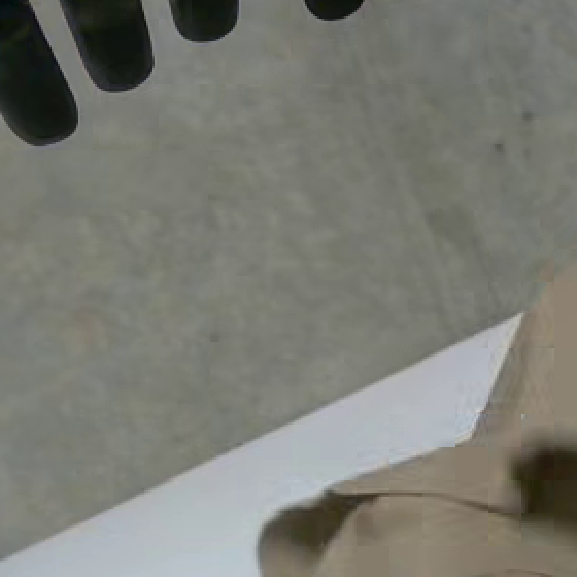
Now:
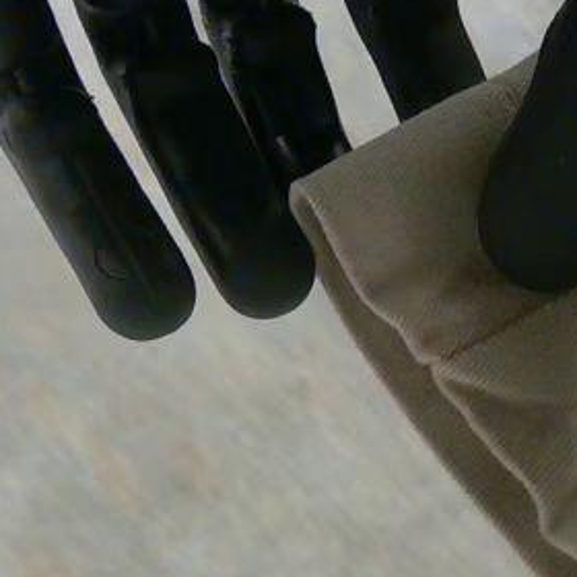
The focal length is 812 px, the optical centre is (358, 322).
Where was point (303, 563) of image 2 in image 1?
[108, 145]
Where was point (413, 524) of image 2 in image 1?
[226, 138]
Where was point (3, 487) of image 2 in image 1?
out of view
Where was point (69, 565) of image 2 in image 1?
out of view
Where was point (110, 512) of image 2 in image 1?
out of view
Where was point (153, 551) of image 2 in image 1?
out of view
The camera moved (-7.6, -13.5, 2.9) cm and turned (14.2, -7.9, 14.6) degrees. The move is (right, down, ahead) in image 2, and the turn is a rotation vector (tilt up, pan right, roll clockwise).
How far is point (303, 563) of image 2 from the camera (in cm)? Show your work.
Same point in image 1: (108, 145)
Lens distortion: small
Without the rotation = (108, 145) rotated by (-14.2, 7.9, -14.6) degrees = (219, 401)
Parallax in y = 401 - 563 = -162 px
Pixels from centre = 401 - 322 = 79 px
Depth = (focal length * move down - pixels from centre * move ahead) / parallax = (812 * (-13.5) - 79 * 2.9) / (-162) = (-10962 - 229.1) / (-162) = -11191.1 / (-162) = 69.1 cm
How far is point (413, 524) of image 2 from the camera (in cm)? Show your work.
Same point in image 1: (226, 138)
Lens distortion: small
Without the rotation = (226, 138) rotated by (-14.2, 7.9, -14.6) degrees = (325, 365)
Parallax in y = 365 - 524 = -159 px
Pixels from centre = 365 - 322 = 43 px
Depth = (focal length * move down - pixels from centre * move ahead) / parallax = (812 * (-13.5) - 43 * 2.9) / (-159) = (-10962 - 124.7) / (-159) = -11086.7 / (-159) = 69.7 cm
